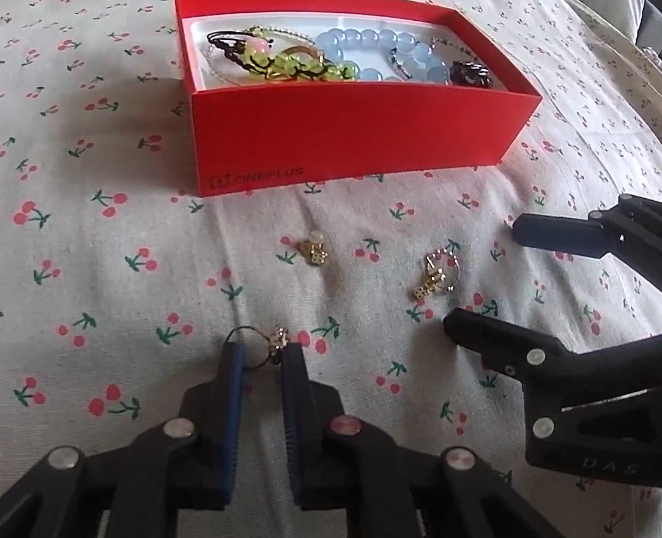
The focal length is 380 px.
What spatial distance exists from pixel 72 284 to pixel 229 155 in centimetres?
7.8

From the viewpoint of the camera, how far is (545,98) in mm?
271

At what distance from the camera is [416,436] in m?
0.12

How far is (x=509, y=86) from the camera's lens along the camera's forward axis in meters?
0.18

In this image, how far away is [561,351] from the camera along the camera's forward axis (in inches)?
4.28

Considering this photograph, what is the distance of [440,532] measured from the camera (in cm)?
6.2

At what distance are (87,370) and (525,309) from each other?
0.608ft

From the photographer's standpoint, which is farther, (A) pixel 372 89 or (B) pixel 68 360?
(A) pixel 372 89

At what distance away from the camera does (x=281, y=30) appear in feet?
0.55

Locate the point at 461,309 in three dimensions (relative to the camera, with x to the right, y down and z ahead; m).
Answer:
(0.054, 0.016, 0.149)

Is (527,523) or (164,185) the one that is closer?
(527,523)

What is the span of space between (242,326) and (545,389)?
4.19 inches

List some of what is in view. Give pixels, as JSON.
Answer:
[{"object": "small ring", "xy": [260, 350]}]

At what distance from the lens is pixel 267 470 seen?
0.11 meters

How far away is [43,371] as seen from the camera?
9.8cm

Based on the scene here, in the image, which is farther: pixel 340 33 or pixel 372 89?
pixel 340 33

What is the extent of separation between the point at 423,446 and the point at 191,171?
0.15 meters

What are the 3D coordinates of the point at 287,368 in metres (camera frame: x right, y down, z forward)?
(-0.012, 0.028, 0.105)
